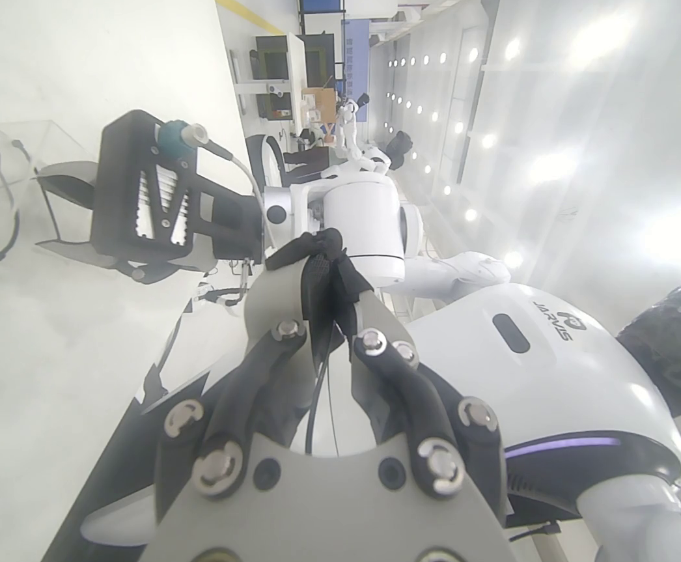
**Question:** Which object has the greater depth, pixel (x=518, y=4) or pixel (x=392, y=59)?
**Answer:** Pixel (x=392, y=59), I'd say.

**Question:** Does pixel (x=2, y=543) sit beyond the 0.4 metres mark from the camera? Reply YES or NO.
**Answer:** NO

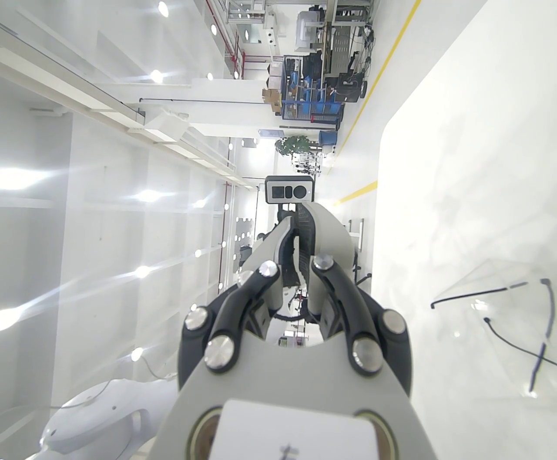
**Question:** Which object has the greater depth, pixel (x=486, y=150) or pixel (x=221, y=260)?
**Answer:** Pixel (x=221, y=260), I'd say.

**Question:** Does pixel (x=182, y=109) sit beyond the 2 metres mark from the camera? Reply YES or NO.
**Answer:** YES

